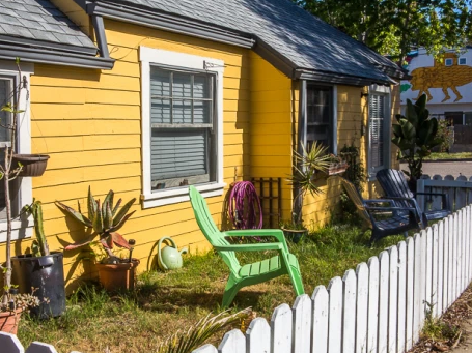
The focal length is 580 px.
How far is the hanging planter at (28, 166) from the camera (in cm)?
531.2
